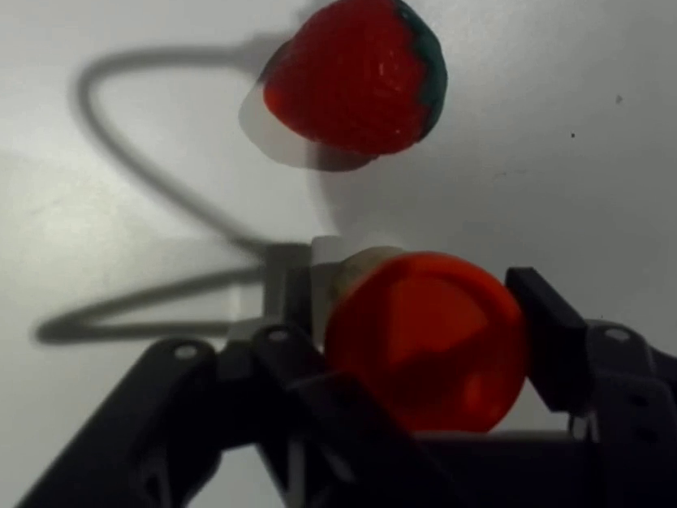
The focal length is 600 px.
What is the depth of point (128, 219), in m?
0.190
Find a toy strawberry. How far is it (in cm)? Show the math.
Location: (360, 79)
Edges: (302, 25), (423, 137)
Span in the image = √((423 - 302)² + (137 - 25)²) = 165 px
Physical span ≈ 4.4 cm
Depth = focal length × physical span / span in the image = 600 × 4.4 / 165 = 16.0 cm
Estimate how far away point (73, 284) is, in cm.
19.1
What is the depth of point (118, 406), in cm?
10.0
